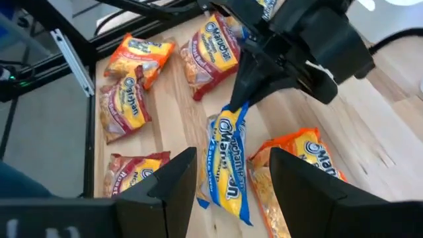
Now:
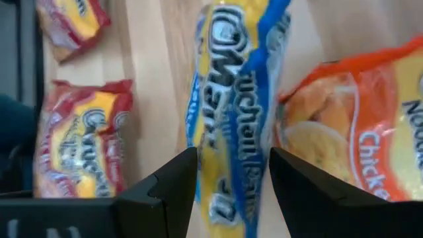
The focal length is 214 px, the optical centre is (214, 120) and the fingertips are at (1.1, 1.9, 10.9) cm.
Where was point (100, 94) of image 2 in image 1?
[149, 160]
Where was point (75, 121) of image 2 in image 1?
[135, 176]
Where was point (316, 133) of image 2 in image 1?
[267, 173]
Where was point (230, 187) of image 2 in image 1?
[234, 182]
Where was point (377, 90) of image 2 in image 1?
[289, 151]
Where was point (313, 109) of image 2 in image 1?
[265, 161]
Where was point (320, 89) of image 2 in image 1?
[267, 151]
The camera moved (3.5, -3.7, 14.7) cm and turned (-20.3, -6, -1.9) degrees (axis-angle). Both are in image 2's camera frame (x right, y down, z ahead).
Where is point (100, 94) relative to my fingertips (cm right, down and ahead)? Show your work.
Match in image 1: (149, 160)
Lens distortion: small
Corrected for the turn = (149, 160) rotated by (20.3, 6, 1.9) degrees = (173, 82)
Shift in x = 173 − 100 = 73 px
Pixels from centre = 173 − 214 = -41 px
Depth = (focal length × move right − pixels from centre × move ahead) / shift = (214 × 3.5 − (-41) × 14.7) / 73 = (749 − (-602.7)) / 73 = 1351.7 / 73 = 18.5 cm
Right of the camera ≈ -10.0 cm
Down from the camera ≈ -2.2 cm
Offset = (right, down, depth) − fingertips = (-10.0, -2.2, 18.5) − (1.1, 1.9, 10.9) = (-11.1, -4.1, 7.6) cm
Is that point where the fingertips would close? no
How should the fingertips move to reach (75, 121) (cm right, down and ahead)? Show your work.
Match in image 1: (135, 176)
Lens distortion: small
Corrected for the turn = (135, 176) rotated by (20.3, 6, 1.9) degrees = (161, 96)
Shift in x = 161 − 75 = 86 px
Pixels from centre = 161 − 214 = -53 px
Depth = (focal length × move right − pixels from centre × move ahead) / shift = (214 × 3.5 − (-53) × 14.7) / 86 = (749 − (-779.1)) / 86 = 1528.1 / 86 = 17.8 cm
Right of the camera = (x − centre x) × depth / focal length = (75 − 214) × 17.8 / 214 = -11.6 cm
Down from the camera = (y − centre y) × depth / focal length = (121 − 120) × 17.8 / 214 = 0.1 cm
Offset = (right, down, depth) − fingertips = (-11.6, 0.1, 17.8) − (1.1, 1.9, 10.9) = (-12.7, -1.8, 6.9) cm
Is that point where the fingertips would close? no
